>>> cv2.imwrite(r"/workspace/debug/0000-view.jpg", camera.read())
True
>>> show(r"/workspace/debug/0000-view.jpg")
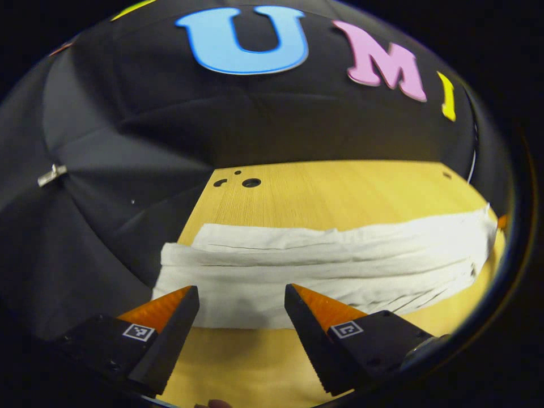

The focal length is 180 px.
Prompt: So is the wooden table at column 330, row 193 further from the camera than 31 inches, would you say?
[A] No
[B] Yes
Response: A

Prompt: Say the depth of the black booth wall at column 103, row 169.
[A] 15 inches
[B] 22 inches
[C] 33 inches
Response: A

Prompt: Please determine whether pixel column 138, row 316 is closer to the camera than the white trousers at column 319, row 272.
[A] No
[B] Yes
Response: B

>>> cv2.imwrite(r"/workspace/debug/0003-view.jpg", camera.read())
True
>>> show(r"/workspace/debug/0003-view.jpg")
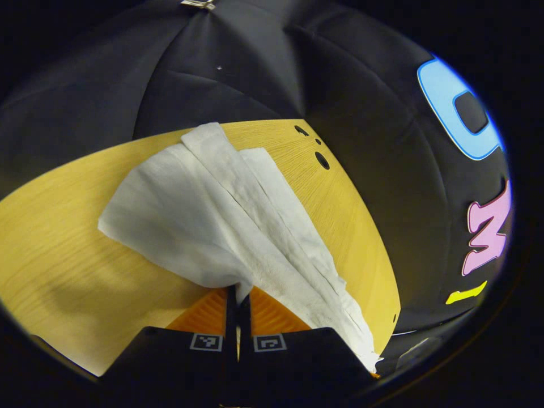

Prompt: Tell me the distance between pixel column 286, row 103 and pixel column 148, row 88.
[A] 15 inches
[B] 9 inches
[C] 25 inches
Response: A

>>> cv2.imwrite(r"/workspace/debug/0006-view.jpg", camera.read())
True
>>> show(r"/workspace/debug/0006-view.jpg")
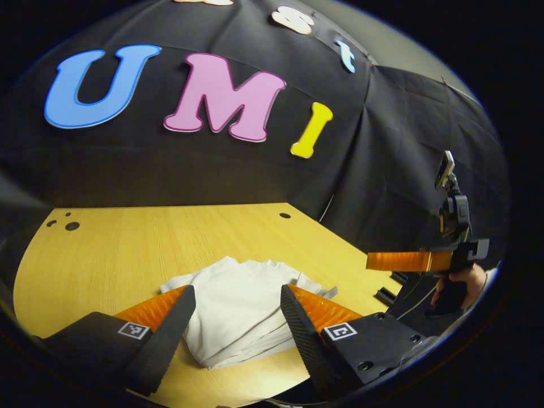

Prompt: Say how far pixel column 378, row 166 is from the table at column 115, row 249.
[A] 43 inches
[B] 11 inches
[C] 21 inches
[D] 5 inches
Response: A

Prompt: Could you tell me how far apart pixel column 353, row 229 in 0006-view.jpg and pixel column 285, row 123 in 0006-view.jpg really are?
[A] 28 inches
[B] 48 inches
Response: A

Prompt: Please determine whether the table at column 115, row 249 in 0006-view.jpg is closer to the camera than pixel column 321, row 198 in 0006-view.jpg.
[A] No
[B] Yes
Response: B

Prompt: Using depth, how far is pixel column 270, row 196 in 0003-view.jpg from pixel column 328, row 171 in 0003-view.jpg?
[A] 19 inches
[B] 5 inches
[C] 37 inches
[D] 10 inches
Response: D

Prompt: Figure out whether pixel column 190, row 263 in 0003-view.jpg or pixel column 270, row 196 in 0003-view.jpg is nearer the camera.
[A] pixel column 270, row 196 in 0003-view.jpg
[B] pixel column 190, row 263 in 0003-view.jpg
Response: B

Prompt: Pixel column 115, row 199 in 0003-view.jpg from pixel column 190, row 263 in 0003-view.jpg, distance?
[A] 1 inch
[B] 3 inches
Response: B

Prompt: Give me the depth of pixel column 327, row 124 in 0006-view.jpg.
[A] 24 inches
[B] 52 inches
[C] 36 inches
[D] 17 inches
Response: A

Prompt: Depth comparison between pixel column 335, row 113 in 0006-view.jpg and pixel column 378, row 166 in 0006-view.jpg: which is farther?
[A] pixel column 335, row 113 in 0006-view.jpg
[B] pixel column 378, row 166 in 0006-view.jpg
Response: B

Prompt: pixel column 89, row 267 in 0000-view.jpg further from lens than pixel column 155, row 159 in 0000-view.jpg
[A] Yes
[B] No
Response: B

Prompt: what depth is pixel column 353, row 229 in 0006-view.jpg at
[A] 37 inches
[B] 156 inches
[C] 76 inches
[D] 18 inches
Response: A

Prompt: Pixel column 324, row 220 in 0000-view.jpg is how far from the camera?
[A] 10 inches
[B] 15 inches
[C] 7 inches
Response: B

